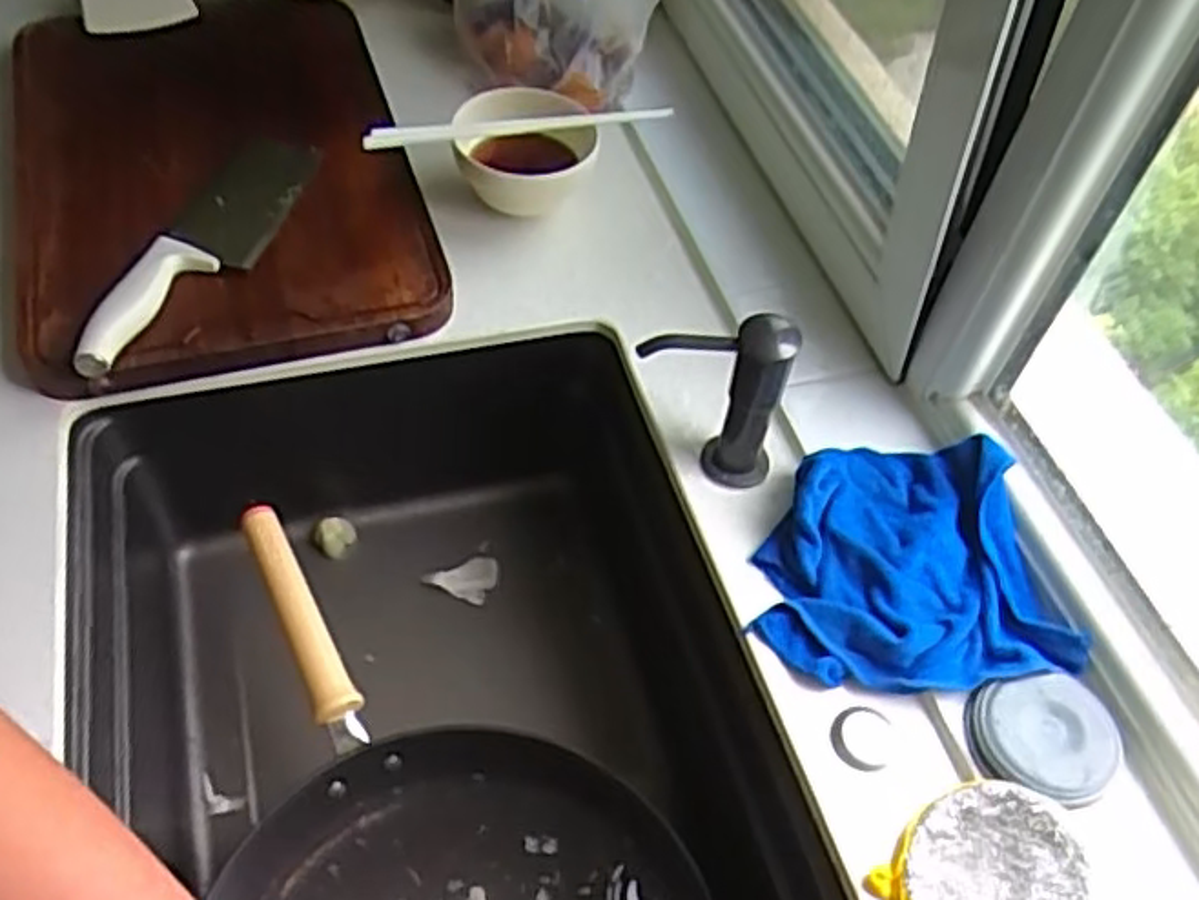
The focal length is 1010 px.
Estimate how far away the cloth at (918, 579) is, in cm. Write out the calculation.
Edges: (748, 629), (1077, 631)
True size ≈ 20.2 cm
Size in the image = √((1077 − 748)² + (631 − 629)²) = 329 px
Distance = focal length × true size / size in the image = 1010 × 20.2 / 329 = 62.0 cm
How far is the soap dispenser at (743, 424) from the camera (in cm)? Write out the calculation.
Edges: (749, 316), (749, 488)
True size ≈ 10.9 cm
Size in the image = 488 − 316 = 172 px
Distance = focal length × true size / size in the image = 1010 × 10.9 / 172 = 64.0 cm
